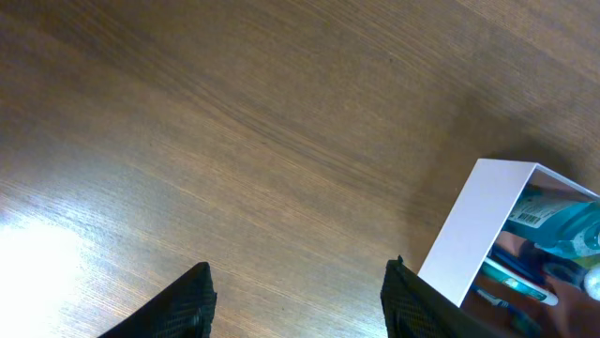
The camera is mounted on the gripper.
how far is the mouthwash bottle off the gripper centerline, left or right? Answer: 26.0 cm right
How far must the jaws travel forward to reach the level of the mouthwash bottle? Answer: roughly 18.4 cm
